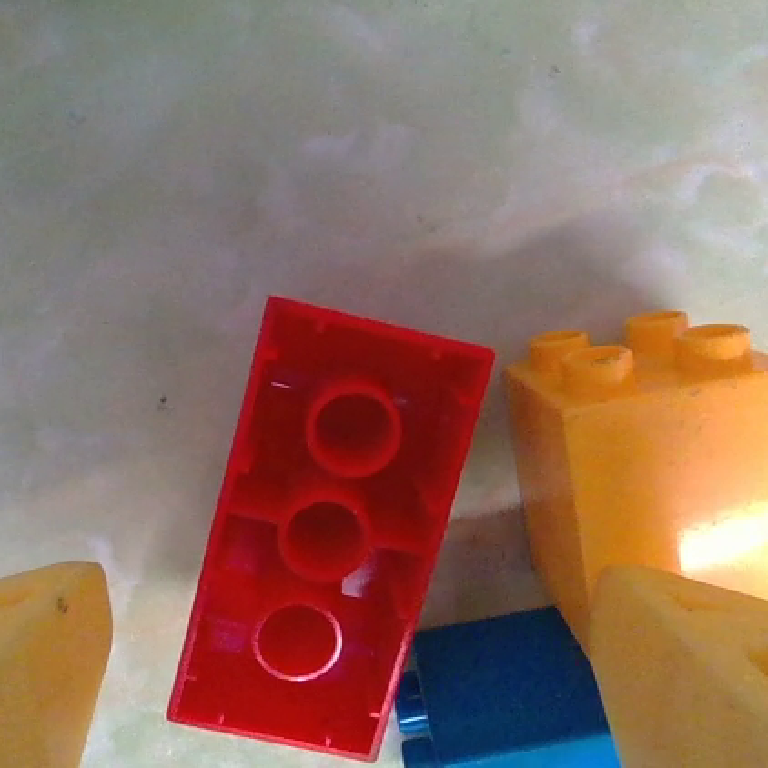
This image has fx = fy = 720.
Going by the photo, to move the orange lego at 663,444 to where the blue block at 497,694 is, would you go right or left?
left
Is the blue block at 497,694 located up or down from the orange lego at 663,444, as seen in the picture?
down
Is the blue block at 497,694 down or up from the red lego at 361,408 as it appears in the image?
down
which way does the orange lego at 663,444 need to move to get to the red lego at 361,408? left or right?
left
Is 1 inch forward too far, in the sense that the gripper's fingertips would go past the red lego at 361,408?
yes
